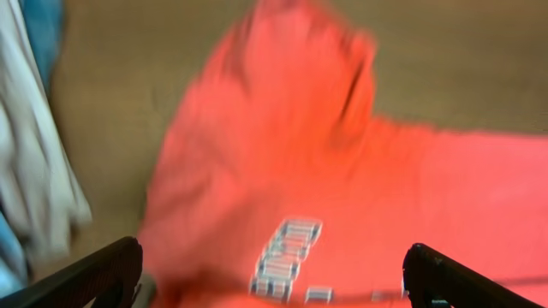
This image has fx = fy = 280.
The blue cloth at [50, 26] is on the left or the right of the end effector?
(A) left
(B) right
(A) left
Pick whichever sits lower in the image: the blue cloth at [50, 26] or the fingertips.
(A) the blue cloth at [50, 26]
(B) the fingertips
(B) the fingertips
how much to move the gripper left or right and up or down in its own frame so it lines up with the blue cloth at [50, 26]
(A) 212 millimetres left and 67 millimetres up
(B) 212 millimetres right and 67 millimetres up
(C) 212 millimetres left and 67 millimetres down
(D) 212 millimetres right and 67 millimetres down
(A) 212 millimetres left and 67 millimetres up
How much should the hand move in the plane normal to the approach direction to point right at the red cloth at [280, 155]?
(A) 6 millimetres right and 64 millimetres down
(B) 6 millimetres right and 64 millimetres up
(A) 6 millimetres right and 64 millimetres down
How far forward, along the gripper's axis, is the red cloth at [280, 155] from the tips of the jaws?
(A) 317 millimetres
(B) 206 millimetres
(B) 206 millimetres
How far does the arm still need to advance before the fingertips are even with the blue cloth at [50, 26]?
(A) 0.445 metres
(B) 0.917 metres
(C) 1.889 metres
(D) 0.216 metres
(D) 0.216 metres
